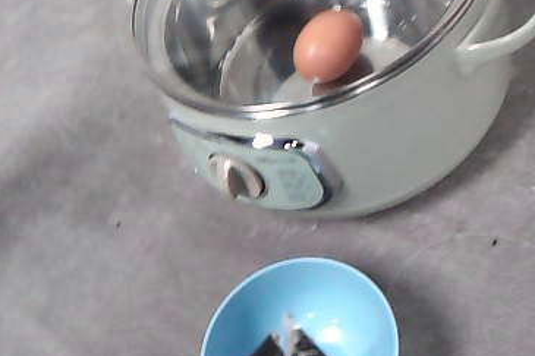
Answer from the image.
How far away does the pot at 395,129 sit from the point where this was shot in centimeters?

Around 38.6 cm

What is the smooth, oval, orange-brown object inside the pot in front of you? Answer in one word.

Egg

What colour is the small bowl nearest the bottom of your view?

The bowl is light blue.

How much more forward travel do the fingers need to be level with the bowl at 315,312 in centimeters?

Around 26.5 cm

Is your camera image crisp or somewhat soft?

Somewhat soft and blurry

